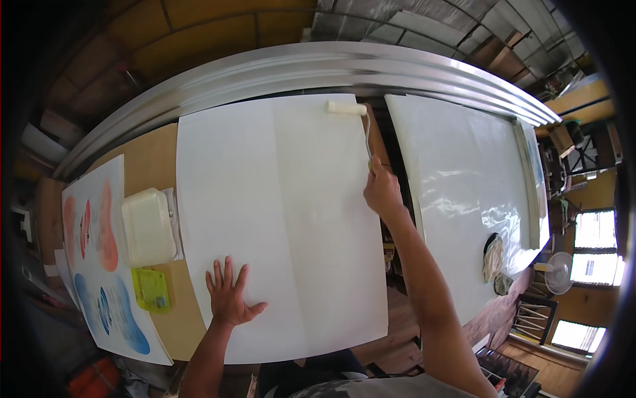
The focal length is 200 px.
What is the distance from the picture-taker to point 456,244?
523 mm

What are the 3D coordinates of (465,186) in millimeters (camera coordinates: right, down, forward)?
(475, -74, 541)

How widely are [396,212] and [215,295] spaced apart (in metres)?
0.459

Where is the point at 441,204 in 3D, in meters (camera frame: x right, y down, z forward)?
(0.349, -0.013, 0.518)

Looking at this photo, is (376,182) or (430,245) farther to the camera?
(430,245)

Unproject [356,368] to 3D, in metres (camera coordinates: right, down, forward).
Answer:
(0.118, 0.535, 0.520)

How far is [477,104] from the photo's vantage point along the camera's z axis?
0.568 metres

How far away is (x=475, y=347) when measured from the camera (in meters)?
1.511

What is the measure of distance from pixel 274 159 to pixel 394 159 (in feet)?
1.338

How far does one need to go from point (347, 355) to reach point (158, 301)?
62.2 centimetres

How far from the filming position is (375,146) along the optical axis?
555mm

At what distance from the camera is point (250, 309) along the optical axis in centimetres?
43.7

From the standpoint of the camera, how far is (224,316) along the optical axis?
1.317ft

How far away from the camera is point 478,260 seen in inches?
21.37

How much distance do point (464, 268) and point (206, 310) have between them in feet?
2.582

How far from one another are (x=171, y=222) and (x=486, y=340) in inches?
127.38

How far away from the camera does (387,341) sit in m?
1.229

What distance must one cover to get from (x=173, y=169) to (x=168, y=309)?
38.6cm

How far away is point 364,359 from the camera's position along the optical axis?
1.220 m
